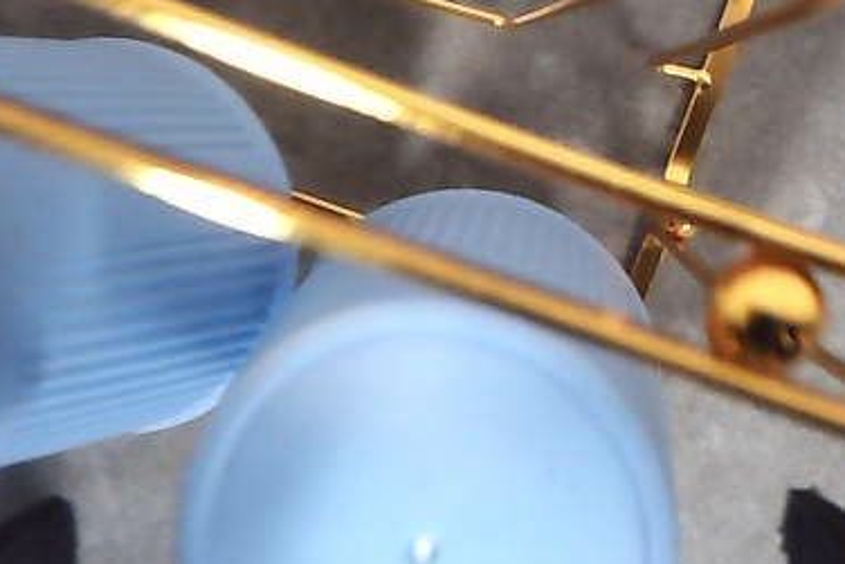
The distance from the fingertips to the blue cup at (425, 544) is 0.015 metres.
